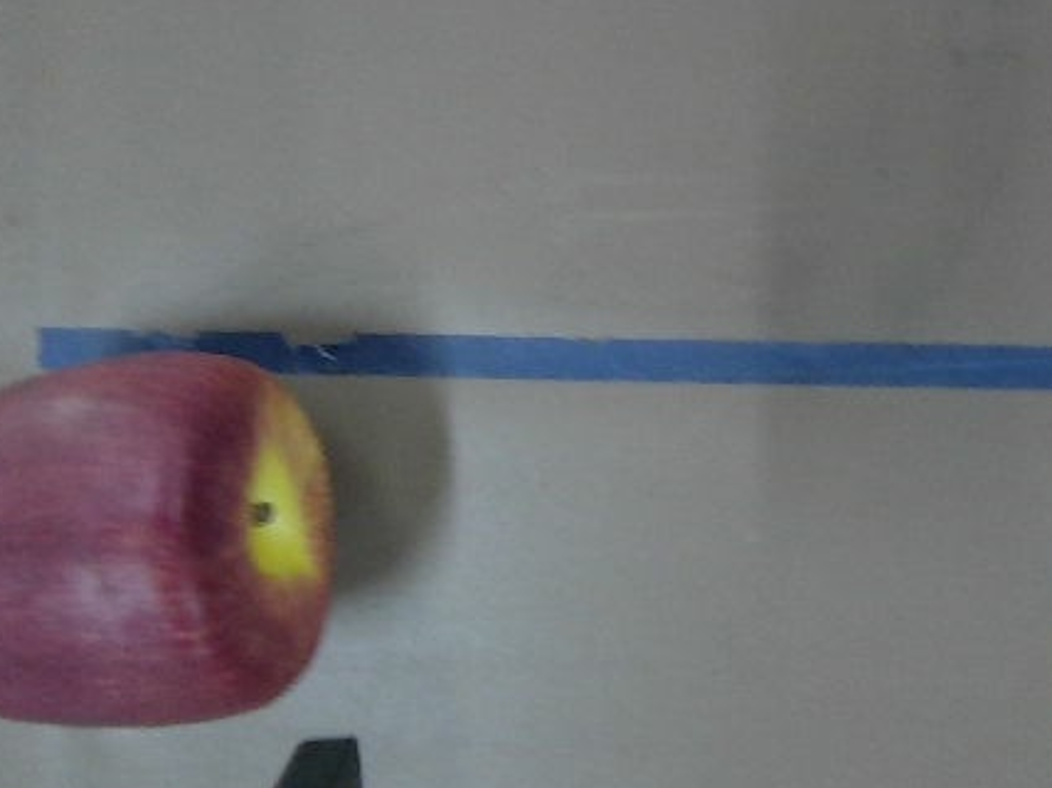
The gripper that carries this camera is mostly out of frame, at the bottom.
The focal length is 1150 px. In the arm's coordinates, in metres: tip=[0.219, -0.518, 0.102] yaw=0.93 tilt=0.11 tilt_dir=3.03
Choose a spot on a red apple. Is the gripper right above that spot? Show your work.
Red apple: at (117, 552)
Spot straight below the gripper: (697, 585)
Offset right in the picture ≈ -0.105 m
Offset up in the picture ≈ 0.022 m
Picture right, in the arm's axes = (cos(yaw), sin(yaw)) = (cos(0.93), sin(0.93)) = (0.598, 0.802)
Picture up, in the arm's axes = (-sin(yaw), cos(yaw)) = (-0.802, 0.598)
Move = offset right * picture right + offset up * picture up = -0.105 * (0.598, 0.802) + 0.022 * (-0.802, 0.598) = (-0.080, -0.071) m
New position = tip + move = (0.219, -0.518) + (-0.080, -0.071) = (0.139, -0.589) m
Distance to move = sqrt((-0.080)^2 + (-0.071)^2) = 0.107 m
Lined up (within 0.02 m)? 0.107 >= 0.02, so no
